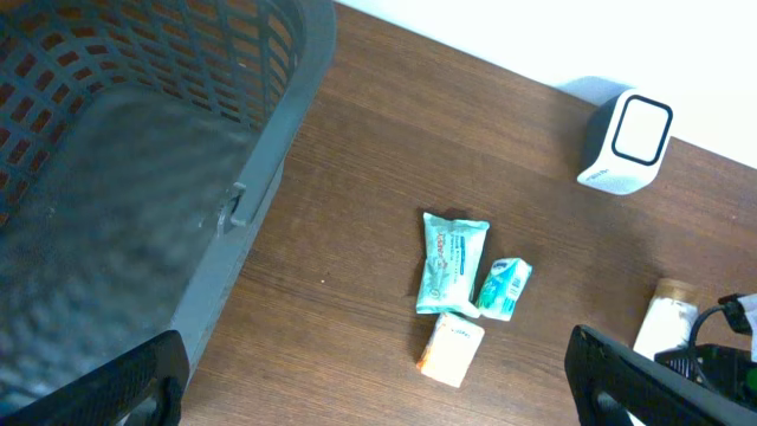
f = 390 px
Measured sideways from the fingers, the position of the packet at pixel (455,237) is 9.7 centimetres to the right.
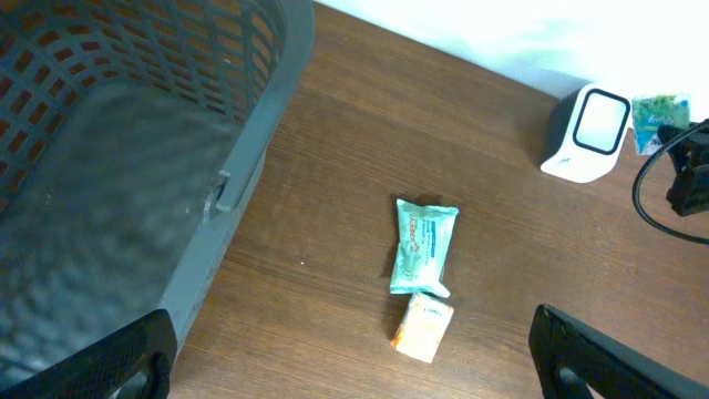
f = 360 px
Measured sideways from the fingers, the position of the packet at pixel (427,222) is 9.7 centimetres to the right.
